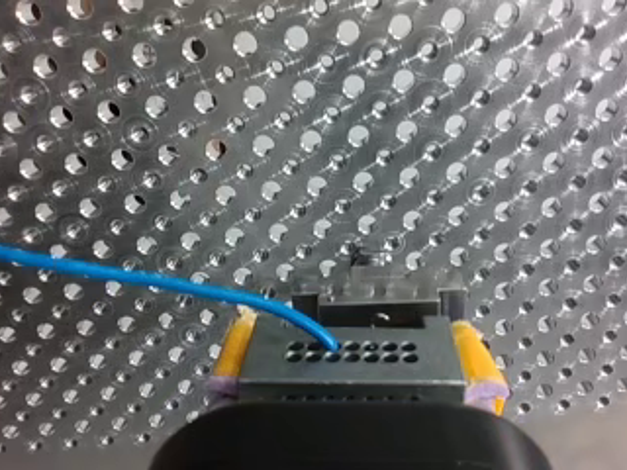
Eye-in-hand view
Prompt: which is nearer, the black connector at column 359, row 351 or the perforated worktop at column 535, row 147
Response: The black connector

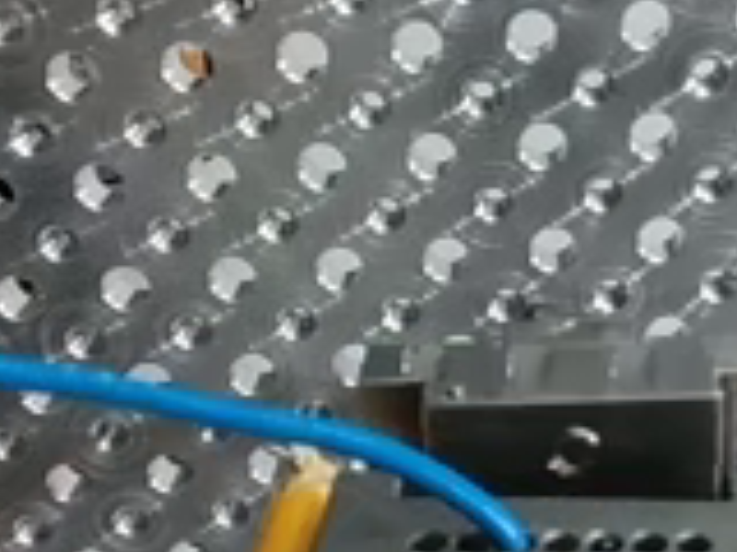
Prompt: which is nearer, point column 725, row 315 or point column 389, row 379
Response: Point column 389, row 379

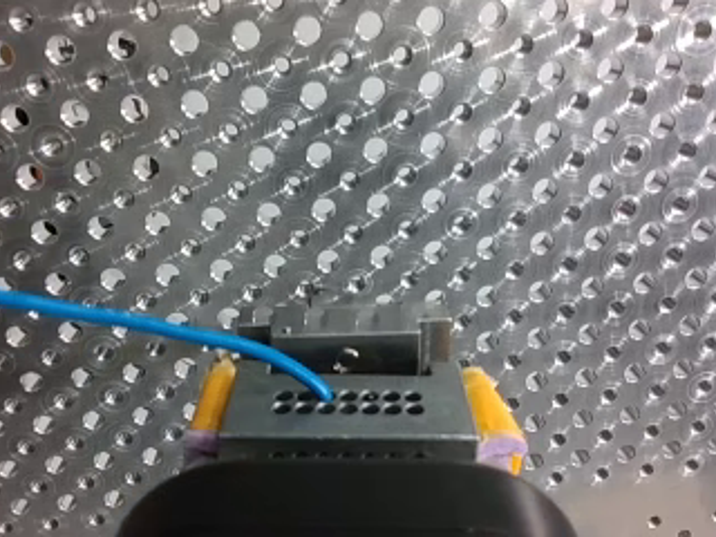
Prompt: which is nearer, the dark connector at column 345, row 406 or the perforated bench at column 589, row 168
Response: The dark connector

